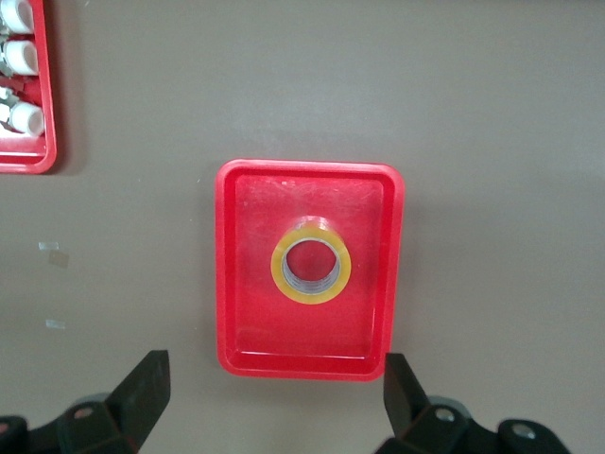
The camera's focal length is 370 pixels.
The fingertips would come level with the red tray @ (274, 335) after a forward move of 40.7 cm.
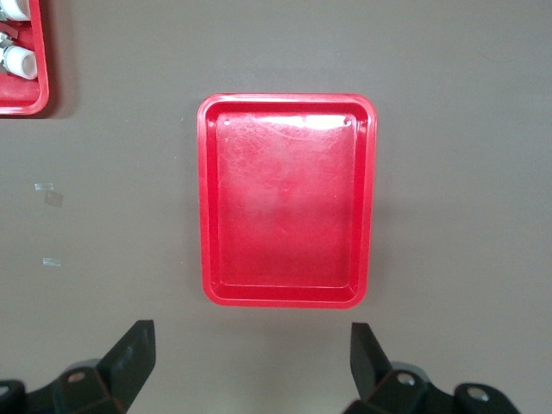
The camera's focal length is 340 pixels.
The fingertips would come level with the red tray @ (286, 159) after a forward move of 37.7 cm.
